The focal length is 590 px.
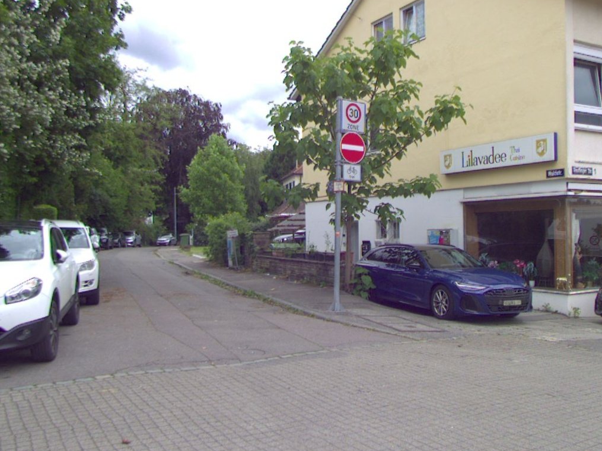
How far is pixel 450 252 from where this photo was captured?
13.8 m

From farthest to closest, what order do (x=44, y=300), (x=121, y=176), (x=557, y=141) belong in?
1. (x=121, y=176)
2. (x=557, y=141)
3. (x=44, y=300)

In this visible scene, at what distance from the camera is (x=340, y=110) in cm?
1139

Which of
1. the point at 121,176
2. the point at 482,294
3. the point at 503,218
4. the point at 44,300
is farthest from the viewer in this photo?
the point at 121,176

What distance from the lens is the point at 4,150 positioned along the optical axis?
11766 millimetres

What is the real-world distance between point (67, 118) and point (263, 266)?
7746 mm

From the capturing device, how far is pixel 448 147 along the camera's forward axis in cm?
1573

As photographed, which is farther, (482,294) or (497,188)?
(497,188)

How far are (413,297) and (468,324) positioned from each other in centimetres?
190

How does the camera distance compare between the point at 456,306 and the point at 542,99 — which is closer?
the point at 456,306

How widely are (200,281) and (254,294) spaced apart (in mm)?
4038

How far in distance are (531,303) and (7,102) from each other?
10.7 m

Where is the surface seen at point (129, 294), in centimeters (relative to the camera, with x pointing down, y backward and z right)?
(150, -1324, -387)

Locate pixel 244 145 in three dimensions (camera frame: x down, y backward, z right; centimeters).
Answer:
(-819, -6271, -604)

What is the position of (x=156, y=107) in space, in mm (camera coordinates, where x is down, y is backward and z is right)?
(-10924, -56581, -13932)

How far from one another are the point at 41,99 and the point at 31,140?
1357 millimetres

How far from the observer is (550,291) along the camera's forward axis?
13.4 meters

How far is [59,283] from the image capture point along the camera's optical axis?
7025 millimetres

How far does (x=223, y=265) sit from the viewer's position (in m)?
22.6

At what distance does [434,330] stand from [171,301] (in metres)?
5.46

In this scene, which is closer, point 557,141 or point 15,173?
point 557,141

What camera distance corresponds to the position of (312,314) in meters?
10.8

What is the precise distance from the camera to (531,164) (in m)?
13.7
